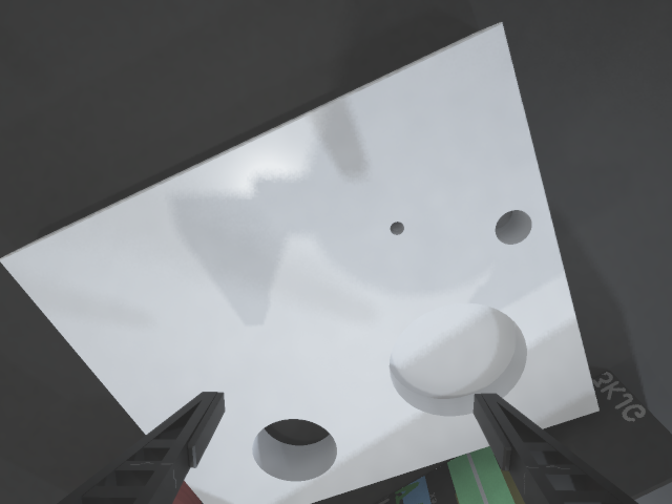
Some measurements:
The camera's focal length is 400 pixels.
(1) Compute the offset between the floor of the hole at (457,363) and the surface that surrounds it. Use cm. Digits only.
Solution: 1
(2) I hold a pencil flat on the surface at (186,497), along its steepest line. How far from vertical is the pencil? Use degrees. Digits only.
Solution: 0
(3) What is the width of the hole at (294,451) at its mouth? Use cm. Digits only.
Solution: 4
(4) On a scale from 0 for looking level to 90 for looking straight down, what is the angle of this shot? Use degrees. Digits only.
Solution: 68
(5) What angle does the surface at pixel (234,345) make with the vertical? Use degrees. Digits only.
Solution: 90
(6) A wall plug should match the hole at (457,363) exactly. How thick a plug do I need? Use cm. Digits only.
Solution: 5
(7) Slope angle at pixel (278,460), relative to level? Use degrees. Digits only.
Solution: 90
